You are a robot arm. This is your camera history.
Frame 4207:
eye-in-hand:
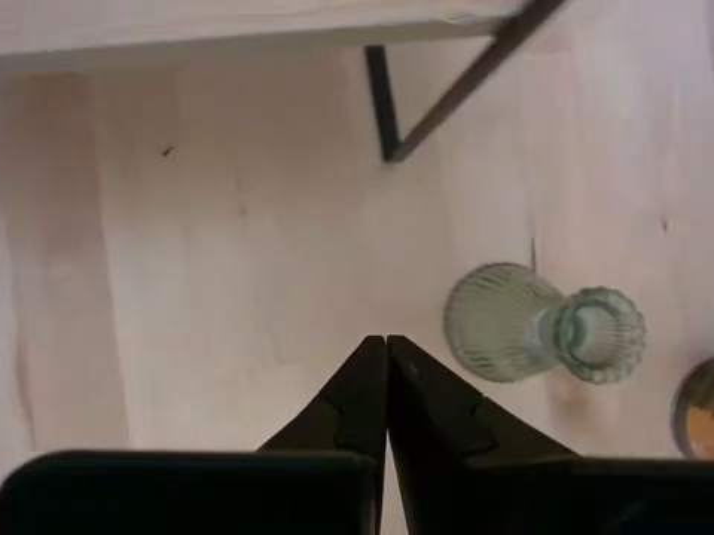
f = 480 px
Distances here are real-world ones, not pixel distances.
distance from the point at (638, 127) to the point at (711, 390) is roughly 16.3 cm
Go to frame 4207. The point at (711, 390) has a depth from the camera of 28.3 cm.
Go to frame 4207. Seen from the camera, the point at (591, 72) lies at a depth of 30.3 cm.
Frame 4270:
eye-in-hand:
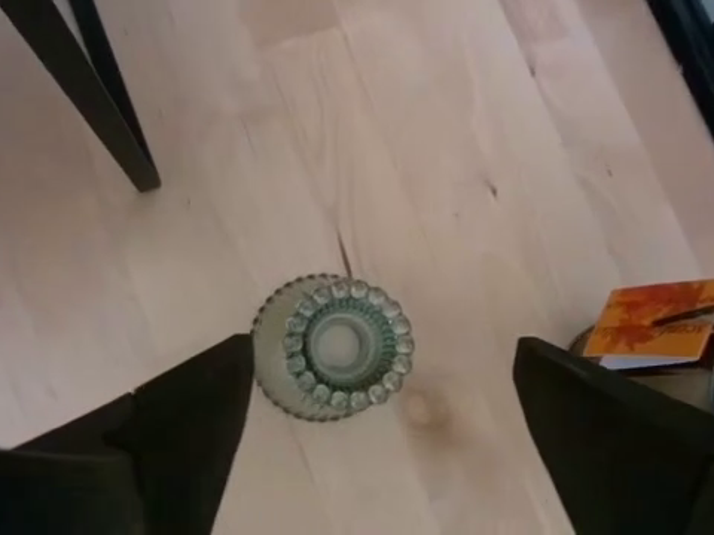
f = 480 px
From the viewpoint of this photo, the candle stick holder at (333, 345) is 14.7 cm away.
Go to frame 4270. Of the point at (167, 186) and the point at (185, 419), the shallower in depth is the point at (185, 419).
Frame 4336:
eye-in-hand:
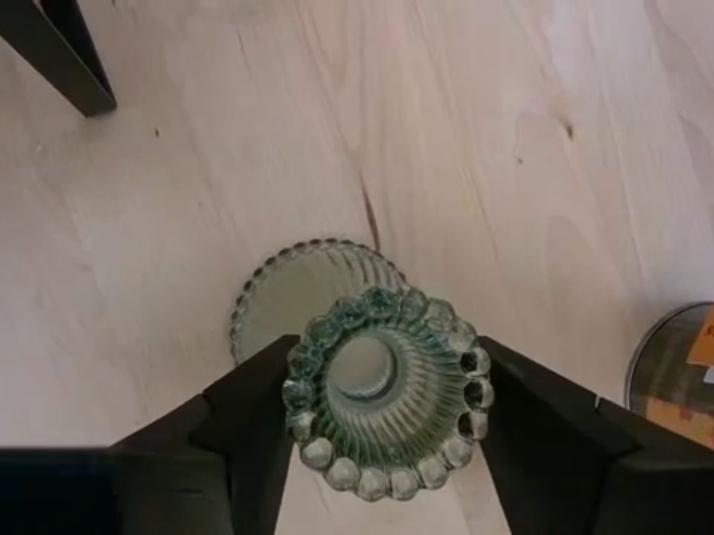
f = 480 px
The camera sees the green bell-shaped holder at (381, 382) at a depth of 9.6 cm.
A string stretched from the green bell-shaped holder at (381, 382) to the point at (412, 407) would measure 0.8 cm.
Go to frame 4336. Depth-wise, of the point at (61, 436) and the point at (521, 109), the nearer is the point at (61, 436).
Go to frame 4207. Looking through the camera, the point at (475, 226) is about 28.6 cm away.
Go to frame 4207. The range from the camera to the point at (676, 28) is 31.5 cm.
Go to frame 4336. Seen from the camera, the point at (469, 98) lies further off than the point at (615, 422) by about 11.9 cm.
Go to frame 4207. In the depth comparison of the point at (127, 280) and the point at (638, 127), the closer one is the point at (127, 280).
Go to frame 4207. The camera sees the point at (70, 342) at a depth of 24.7 cm.
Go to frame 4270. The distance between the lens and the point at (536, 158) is 27.0 cm.
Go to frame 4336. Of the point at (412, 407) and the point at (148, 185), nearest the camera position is the point at (412, 407).
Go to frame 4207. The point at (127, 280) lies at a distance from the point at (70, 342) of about 4.4 cm.
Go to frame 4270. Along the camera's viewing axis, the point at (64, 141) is 22.8 cm out.
